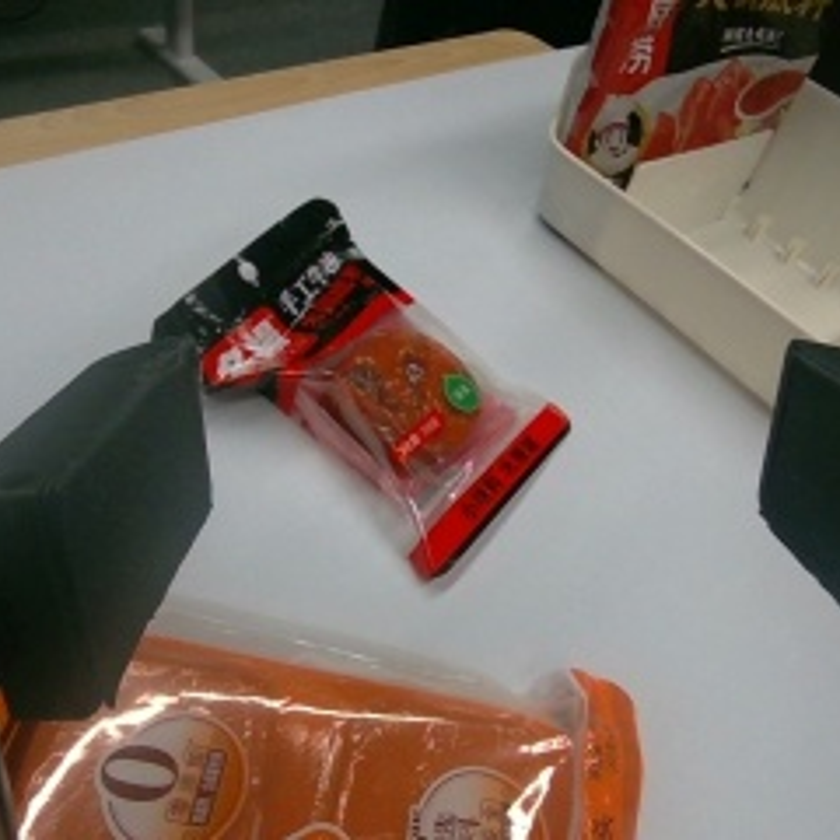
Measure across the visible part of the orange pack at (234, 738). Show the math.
Physical span ~ 17.8 cm
Opposite edges: (12, 738), (635, 738)
Span in the image = 635 - 12 = 623 px
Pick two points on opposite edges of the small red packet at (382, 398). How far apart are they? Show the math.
Physical span ~ 14.5 cm
Opposite edges: (232, 264), (503, 506)
Span in the image = sqrt((503 - 232)**2 + (506 - 264)**2) = 363 px
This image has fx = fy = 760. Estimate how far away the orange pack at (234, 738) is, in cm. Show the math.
Distance from the camera = focal length * physical span / span in the image = 760 * 17.8 / 623 = 21.7 cm
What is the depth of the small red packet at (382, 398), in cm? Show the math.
Distance from the camera = focal length * physical span / span in the image = 760 * 14.5 / 363 = 30.4 cm
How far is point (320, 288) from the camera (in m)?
0.33
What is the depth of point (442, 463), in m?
0.29
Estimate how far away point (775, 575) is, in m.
0.30
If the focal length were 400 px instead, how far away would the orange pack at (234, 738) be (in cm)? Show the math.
Distance from the camera = focal length * physical span / span in the image = 400 * 17.8 / 623 = 11.4 cm
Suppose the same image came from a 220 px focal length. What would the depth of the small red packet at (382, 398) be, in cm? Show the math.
Distance from the camera = focal length * physical span / span in the image = 220 * 14.5 / 363 = 8.8 cm
